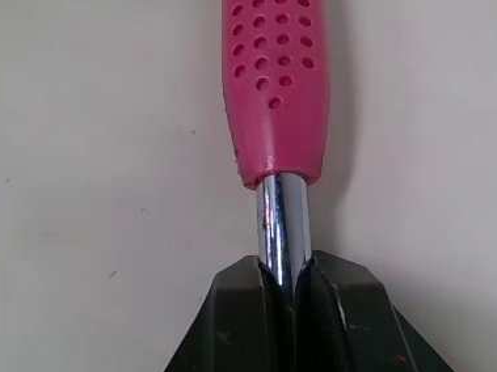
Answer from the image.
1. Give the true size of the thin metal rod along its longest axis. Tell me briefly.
It comes to about 22mm.
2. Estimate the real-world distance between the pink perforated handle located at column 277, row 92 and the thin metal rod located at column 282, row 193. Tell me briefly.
Around 20mm, point to point.
